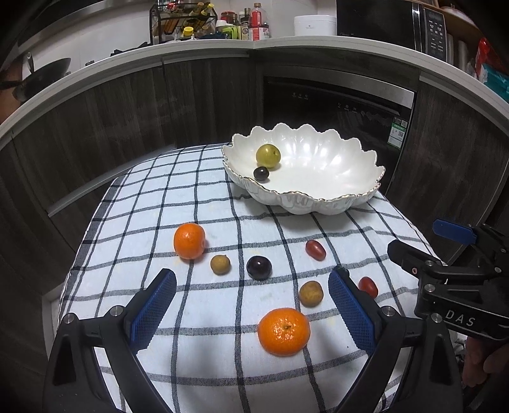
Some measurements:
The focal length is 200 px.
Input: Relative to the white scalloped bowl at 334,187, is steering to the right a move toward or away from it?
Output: toward
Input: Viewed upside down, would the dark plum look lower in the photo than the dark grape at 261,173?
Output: no
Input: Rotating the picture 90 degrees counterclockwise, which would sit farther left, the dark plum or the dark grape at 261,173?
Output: the dark grape
